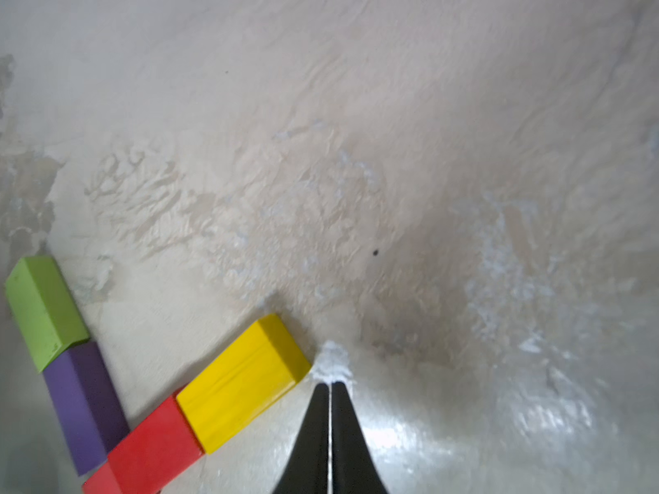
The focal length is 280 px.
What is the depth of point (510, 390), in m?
0.097
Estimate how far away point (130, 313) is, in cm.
15.8
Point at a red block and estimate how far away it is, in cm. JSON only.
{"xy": [160, 450], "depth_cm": 13.3}
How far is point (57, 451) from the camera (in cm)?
18.4
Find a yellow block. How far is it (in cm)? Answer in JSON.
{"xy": [261, 366], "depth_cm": 11.4}
